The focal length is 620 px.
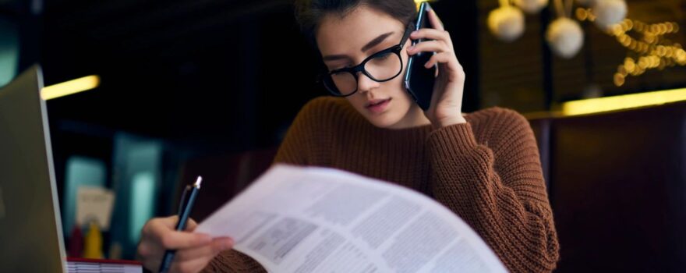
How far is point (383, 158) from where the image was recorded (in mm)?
1238

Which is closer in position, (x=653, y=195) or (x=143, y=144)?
(x=653, y=195)

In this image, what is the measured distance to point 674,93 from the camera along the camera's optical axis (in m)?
3.23

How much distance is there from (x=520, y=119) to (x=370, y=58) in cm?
32

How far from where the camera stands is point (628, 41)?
3.66 metres

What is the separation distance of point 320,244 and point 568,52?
2.42 meters

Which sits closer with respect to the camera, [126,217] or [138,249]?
[138,249]

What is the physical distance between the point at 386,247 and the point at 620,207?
678mm

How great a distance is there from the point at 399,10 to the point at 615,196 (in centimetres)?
53

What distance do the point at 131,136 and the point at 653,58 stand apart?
4268 mm

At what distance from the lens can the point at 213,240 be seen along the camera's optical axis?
649 mm

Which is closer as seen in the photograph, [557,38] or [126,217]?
[557,38]

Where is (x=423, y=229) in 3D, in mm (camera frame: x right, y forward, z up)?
(85, 661, -99)

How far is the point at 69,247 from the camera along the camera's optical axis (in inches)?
82.0

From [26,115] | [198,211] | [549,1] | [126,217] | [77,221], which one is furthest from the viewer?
[126,217]

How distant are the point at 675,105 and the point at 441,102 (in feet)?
1.55

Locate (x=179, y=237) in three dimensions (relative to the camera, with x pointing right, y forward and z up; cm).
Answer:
(-17, 64, -10)

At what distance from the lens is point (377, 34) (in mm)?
1030

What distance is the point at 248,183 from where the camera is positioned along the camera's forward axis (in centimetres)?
175

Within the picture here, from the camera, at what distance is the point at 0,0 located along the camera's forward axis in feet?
12.6

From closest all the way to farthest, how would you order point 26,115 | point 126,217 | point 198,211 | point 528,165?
point 26,115
point 528,165
point 198,211
point 126,217

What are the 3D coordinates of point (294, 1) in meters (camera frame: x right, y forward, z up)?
(-0.10, 1.24, 0.27)

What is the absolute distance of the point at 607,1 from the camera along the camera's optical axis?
2.46m
